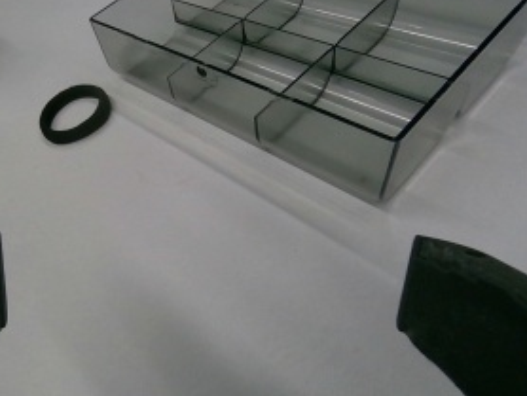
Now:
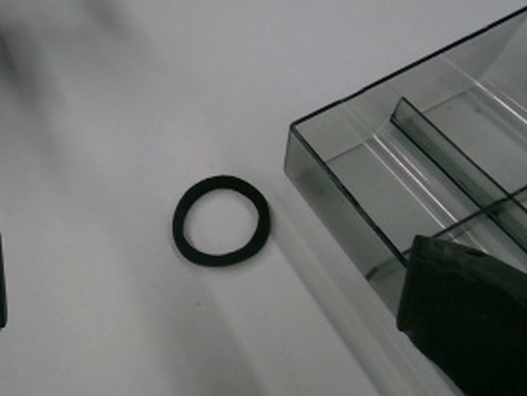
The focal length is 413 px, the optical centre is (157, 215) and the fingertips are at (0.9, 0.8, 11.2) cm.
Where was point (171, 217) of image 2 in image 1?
[38, 126]
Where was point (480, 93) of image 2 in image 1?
out of view
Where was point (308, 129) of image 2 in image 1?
[106, 17]
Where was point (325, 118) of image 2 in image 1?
[115, 12]
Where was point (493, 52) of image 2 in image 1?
out of view
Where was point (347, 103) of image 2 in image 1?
out of view
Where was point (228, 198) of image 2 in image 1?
[78, 103]
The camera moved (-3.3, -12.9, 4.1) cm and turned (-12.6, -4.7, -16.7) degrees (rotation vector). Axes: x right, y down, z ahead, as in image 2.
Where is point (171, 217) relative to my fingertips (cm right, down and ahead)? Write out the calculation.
Match in image 1: (38, 126)
Lens distortion: small
With the camera's turn undone = (38, 126) rotated by (12.6, 4.7, 16.7) degrees = (111, 0)
Shift in y = 0 - 217 = -217 px
Pixels from centre = 0 - 215 = -215 px
Depth = (focal length × move down - pixels from centre × move ahead) / shift = (413 × (-12.9) - (-215) × 4.1) / (-217) = (-5327.7 - (-881.5)) / (-217) = -4446.2 / (-217) = 20.5 cm
Right of the camera = (x - centre x) × depth / focal length = (171 - 157) × 20.5 / 413 = 0.7 cm
Down from the camera = (y - centre y) × depth / focal length = (217 - 215) × 20.5 / 413 = 0.1 cm
Offset = (right, down, depth) - fingertips = (0.7, 0.1, 20.5) - (0.9, 0.8, 11.2) = (-0.2, -0.7, 9.3) cm
Between the fingers? no
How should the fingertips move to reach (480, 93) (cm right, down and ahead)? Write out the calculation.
Match in image 1: out of view, so can't triangulate
Depth ≈ 20.6 cm
Right of the camera ≈ 16.3 cm
Down from the camera ≈ -6.1 cm
Offset = (right, down, depth) - fingertips = (16.3, -6.1, 20.6) - (0.9, 0.8, 11.2) = (15.4, -6.9, 9.4) cm
Between the fingers? no
